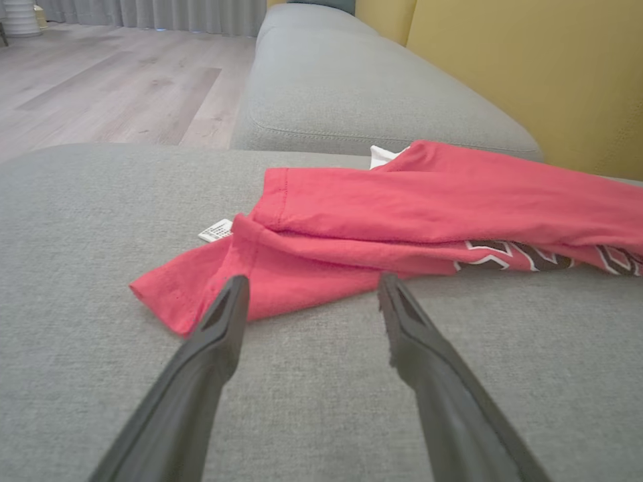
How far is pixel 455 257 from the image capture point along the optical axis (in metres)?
0.195

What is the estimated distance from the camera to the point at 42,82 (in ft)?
5.093

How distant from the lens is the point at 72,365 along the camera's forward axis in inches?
5.60

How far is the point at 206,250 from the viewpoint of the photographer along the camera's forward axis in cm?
18.6

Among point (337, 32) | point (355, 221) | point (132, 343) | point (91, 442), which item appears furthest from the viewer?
point (337, 32)

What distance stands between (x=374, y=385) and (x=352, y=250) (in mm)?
74

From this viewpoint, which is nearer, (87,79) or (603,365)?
(603,365)

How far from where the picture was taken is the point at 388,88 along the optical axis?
62.8 centimetres

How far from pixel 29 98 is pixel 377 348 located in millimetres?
1908

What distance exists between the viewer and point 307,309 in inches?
7.05

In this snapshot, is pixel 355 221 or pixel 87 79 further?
pixel 87 79

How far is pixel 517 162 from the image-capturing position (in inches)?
12.42

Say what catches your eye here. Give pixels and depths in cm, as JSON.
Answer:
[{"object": "yellow backrest", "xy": [586, 73], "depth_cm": 57.2}]

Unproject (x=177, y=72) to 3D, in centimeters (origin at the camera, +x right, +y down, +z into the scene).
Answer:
(-84.7, -98.9, 191.8)

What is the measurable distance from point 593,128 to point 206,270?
2.231 ft

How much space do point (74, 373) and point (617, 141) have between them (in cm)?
75.0

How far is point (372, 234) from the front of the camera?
210 mm

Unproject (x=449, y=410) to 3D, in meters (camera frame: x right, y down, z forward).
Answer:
(0.025, 0.034, 0.064)
